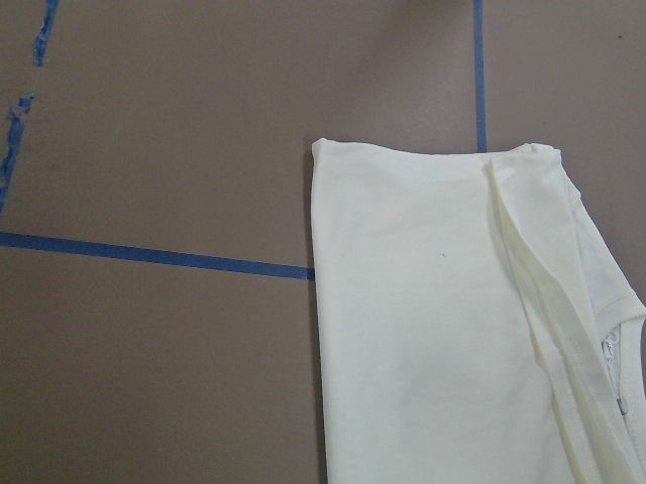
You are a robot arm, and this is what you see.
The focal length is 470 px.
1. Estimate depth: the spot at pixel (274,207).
about 38.8 centimetres
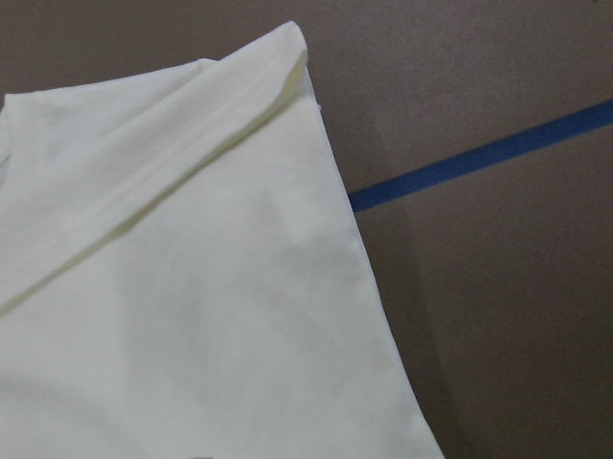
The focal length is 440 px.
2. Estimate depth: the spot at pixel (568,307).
about 17.9 centimetres
